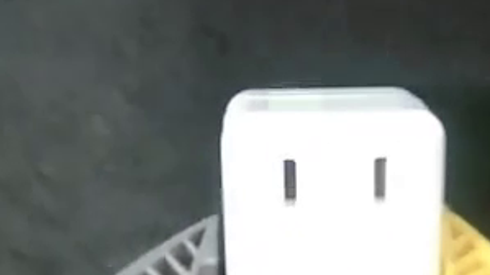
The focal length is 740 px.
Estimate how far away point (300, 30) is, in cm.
12.4
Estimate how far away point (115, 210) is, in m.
0.133
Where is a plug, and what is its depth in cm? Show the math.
Location: (333, 172)
Opposite edges: (226, 272), (440, 272)
Apparent span = 440 - 226 = 214 px
Actual span ≈ 2.9 cm
Distance from the camera = focal length * actual span / apparent span = 740 * 2.9 / 214 = 10.0 cm
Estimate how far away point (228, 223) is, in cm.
10.3
